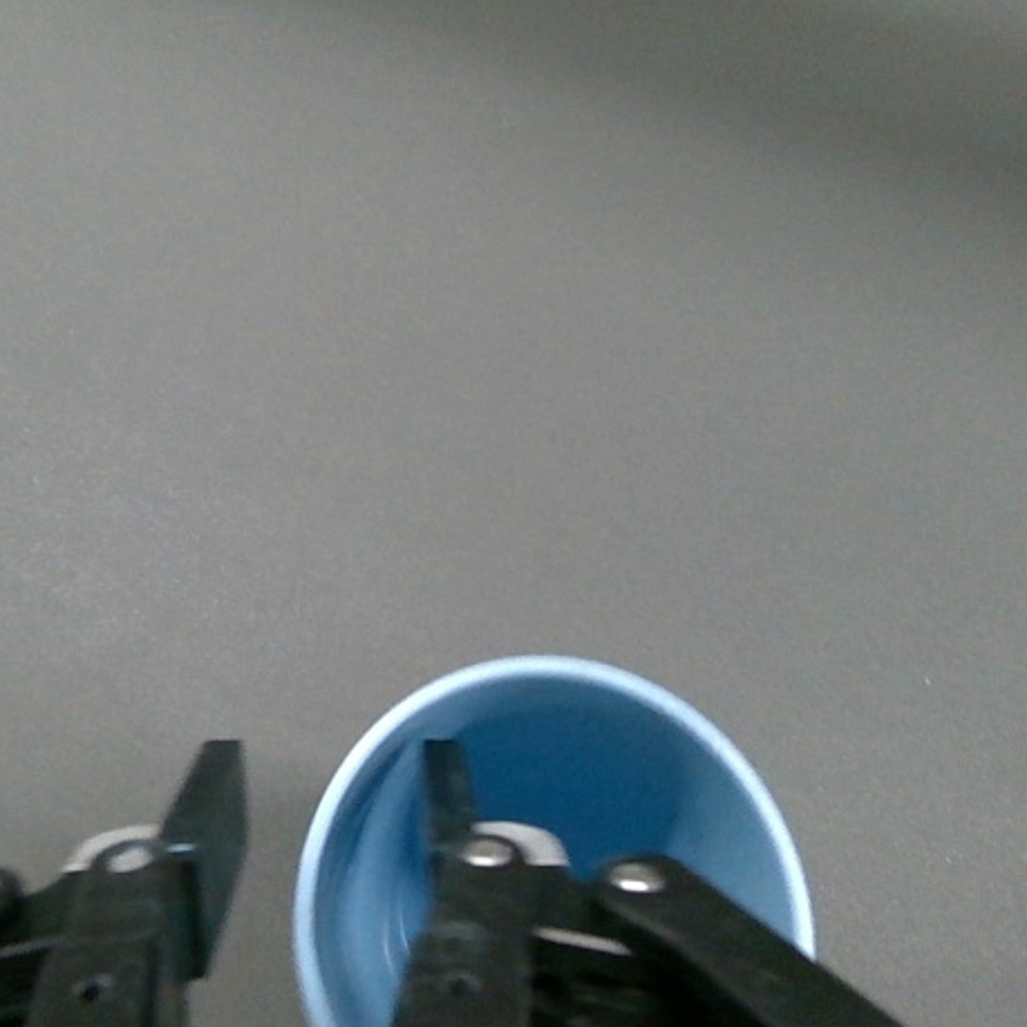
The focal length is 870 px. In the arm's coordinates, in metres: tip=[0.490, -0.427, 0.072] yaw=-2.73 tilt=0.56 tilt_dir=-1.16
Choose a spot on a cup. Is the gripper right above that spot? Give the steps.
Cup: pixel (605, 735)
Going straight down, the gripper lands at: (336, 834)
Offset right in the picture ≈ 0.058 m
Offset up in the picture ≈ 0.020 m
Picture right, in the arm's axes = (cos(yaw), sin(yaw)) = (cos(-2.73), sin(-2.73)) = (-0.916, -0.400)
Picture up, in the arm's axes = (-sin(yaw), cos(yaw)) = (0.400, -0.916)
Move = offset right · picture right + offset up · picture up = 0.058 · (-0.916, -0.400) + 0.020 · (0.400, -0.916) = (-0.045, -0.042) m
Target = tip + move = (0.490, -0.427) + (-0.045, -0.042) = (0.445, -0.469) m
Length of the move = √((-0.045)² + (-0.042)²) = 0.062 m
Lined up (within 0.02 m)? 0.062 ≥ 0.02, so no
